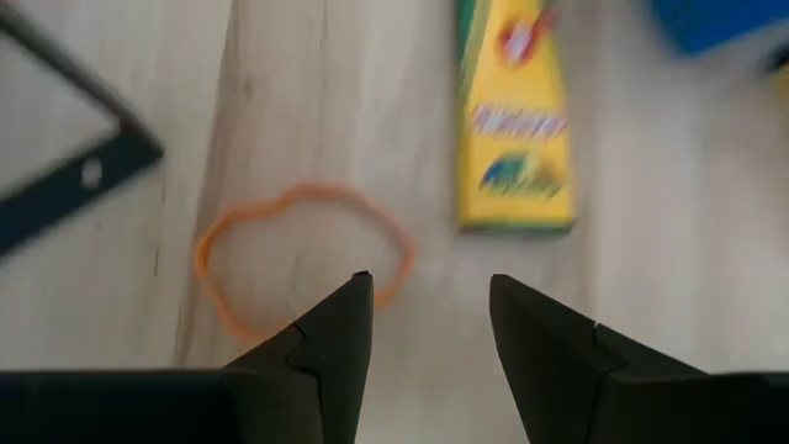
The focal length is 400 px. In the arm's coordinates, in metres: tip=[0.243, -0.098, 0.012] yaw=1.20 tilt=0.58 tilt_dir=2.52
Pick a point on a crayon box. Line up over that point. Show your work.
Crayon box: at (515, 123)
Going straight down, the gripper lands at: (416, 298)
Error right in the picture ~ 0.031 m
Error up in the picture ~ 0.056 m
Picture right, in the arm's axes = (cos(yaw), sin(yaw)) = (cos(1.20), sin(1.20)) = (0.362, 0.932)
Picture up, in the arm's axes = (-sin(yaw), cos(yaw)) = (-0.932, 0.362)
Move = error right * picture right + error up * picture up = 0.031 * (0.362, 0.932) + 0.056 * (-0.932, 0.362) = (-0.041, 0.049) m
New position = tip + move = (0.243, -0.098) + (-0.041, 0.049) = (0.202, -0.049) m
Length of the move = sqrt((-0.041)**2 + 0.049**2) = 0.064 m
Lined up already (within 0.02 m)? 0.064 >= 0.02, so no
